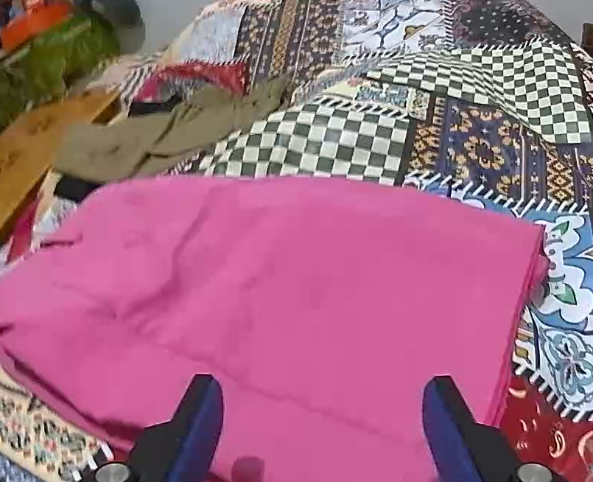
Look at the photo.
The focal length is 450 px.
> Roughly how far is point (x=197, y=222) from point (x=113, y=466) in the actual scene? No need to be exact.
22 centimeters.
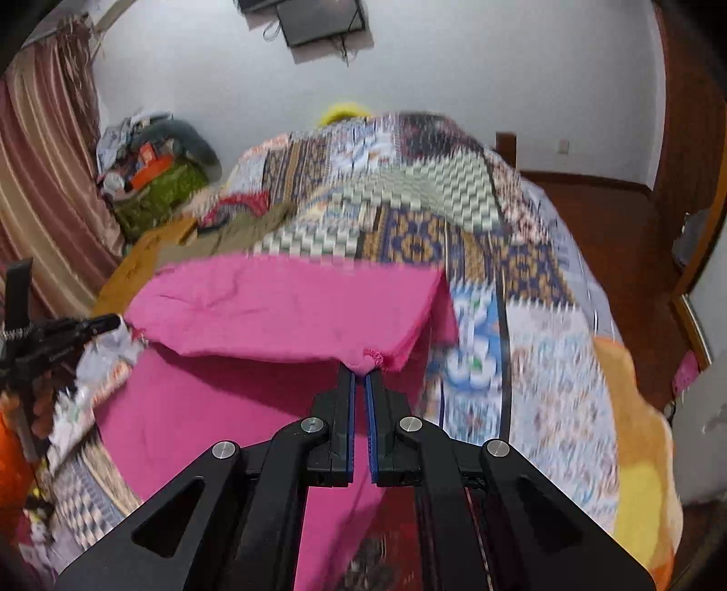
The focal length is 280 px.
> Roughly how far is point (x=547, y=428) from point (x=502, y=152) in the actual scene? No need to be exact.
88 centimeters.
